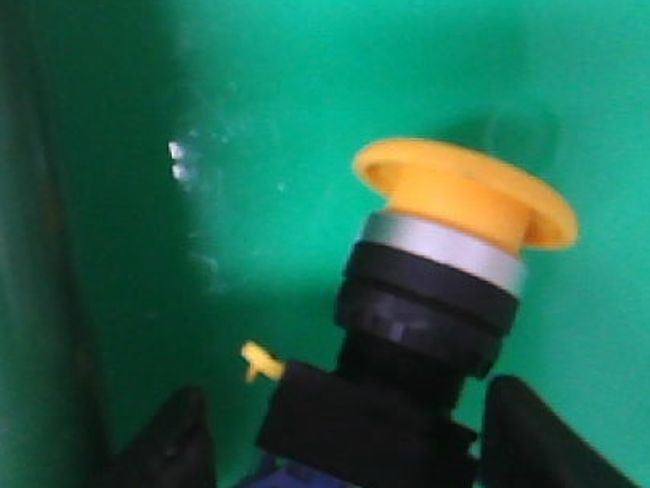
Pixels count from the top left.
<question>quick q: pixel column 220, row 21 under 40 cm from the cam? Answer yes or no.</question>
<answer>yes</answer>
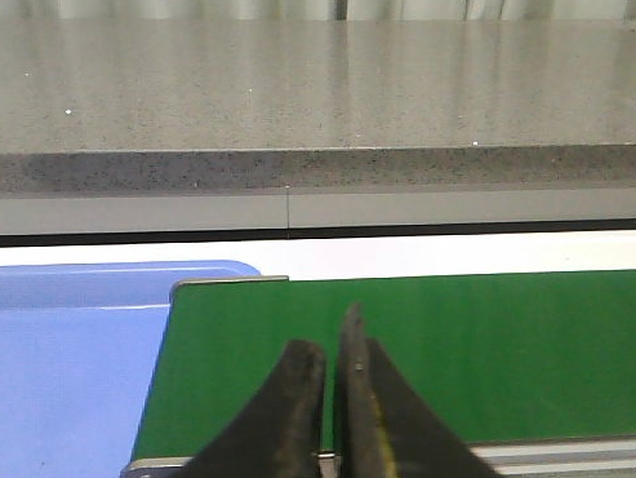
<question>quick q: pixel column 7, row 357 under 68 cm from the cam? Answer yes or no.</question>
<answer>yes</answer>
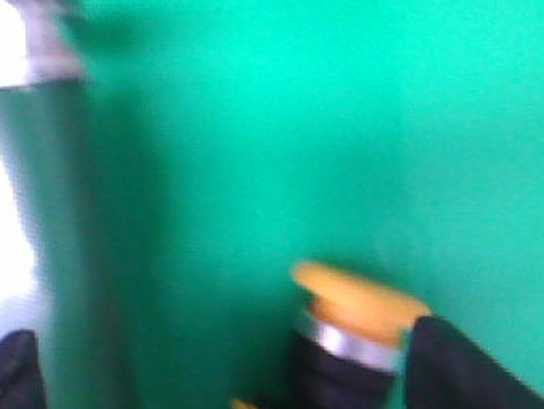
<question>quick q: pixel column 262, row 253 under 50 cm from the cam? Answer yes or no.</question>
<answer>yes</answer>
